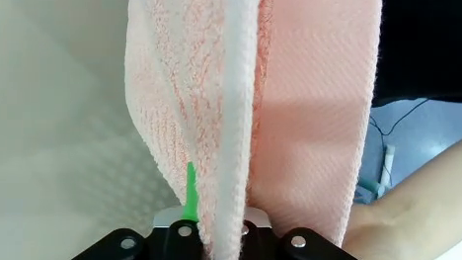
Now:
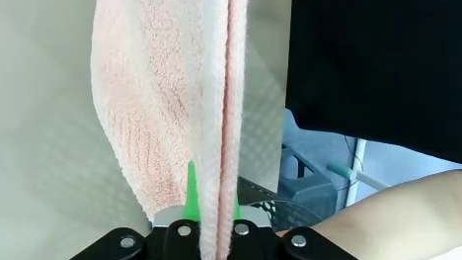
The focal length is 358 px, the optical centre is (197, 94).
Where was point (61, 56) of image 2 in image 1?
[100, 58]
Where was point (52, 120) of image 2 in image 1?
[89, 124]
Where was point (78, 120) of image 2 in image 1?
[116, 124]
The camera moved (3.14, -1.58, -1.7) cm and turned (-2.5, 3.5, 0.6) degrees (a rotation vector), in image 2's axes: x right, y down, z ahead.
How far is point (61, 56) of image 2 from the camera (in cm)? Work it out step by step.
In image 1: (100, 58)
Lens distortion: too large to triangulate
Depth by eye ≈ 49.0 cm
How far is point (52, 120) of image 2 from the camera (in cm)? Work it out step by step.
In image 1: (89, 124)
Lens distortion: too large to triangulate
Depth by eye ≈ 50.1 cm
